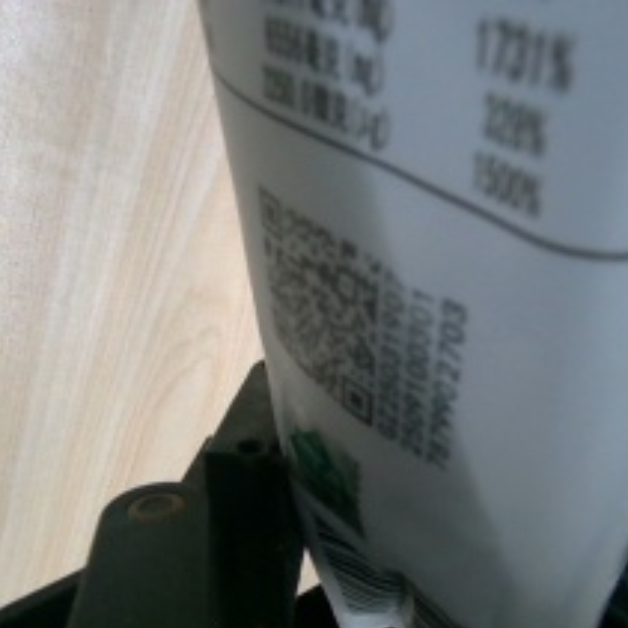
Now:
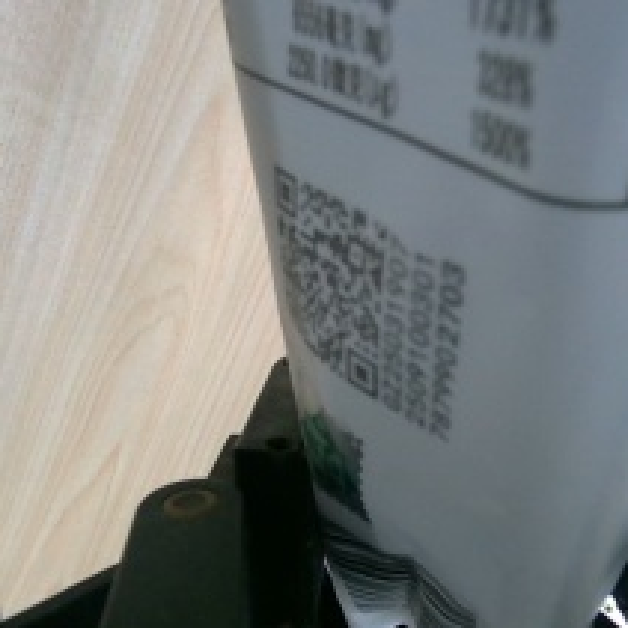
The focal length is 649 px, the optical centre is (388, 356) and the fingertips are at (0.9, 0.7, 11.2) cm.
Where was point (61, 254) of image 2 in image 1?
[94, 305]
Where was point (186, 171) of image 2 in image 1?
[212, 211]
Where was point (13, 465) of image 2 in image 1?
[61, 519]
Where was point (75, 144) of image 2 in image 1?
[101, 194]
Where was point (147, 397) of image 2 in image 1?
[187, 442]
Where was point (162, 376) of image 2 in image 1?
[201, 420]
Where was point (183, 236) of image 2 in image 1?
[213, 277]
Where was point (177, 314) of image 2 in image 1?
[213, 354]
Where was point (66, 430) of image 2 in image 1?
[111, 480]
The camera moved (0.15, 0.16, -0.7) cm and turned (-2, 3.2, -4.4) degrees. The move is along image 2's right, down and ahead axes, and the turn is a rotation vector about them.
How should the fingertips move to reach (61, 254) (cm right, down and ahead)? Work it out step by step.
Same point in image 1: (94, 305)
Lens distortion: small
With the camera's turn undone = (94, 305) rotated by (2, -3.2, 4.4) degrees = (54, 256)
Shift in x = 54 − 61 = -7 px, too small to triangulate
Estimated depth ≈ 20.9 cm
Right of the camera = (x − centre x) × depth / focal length = (61 − 388) × 20.9 / 649 = -10.5 cm
Down from the camera = (y − centre y) × depth / focal length = (254 − 356) × 20.9 / 649 = -3.3 cm
From the fingertips = (right, down, depth) − fingertips = (-10.5, -3.3, 20.9) − (0.9, 0.7, 11.2) = (-11.4, -4.0, 9.7) cm
Would closing now pinch that exact spot? no
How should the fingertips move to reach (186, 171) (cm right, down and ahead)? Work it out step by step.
Same point in image 1: (212, 211)
Lens distortion: small
With the camera's turn undone = (212, 211) rotated by (2, -3.2, 4.4) degrees = (184, 170)
Shift in x = 184 − 186 = -2 px, too small to triangulate
Estimated depth ≈ 22.7 cm
Right of the camera = (x − centre x) × depth / focal length = (186 − 388) × 22.7 / 649 = -7.1 cm
Down from the camera = (y − centre y) × depth / focal length = (171 − 356) × 22.7 / 649 = -6.5 cm
From the fingertips = (right, down, depth) − fingertips = (-7.1, -6.5, 22.7) − (0.9, 0.7, 11.2) = (-8.0, -7.2, 11.5) cm
Would closing now pinch that exact spot? no
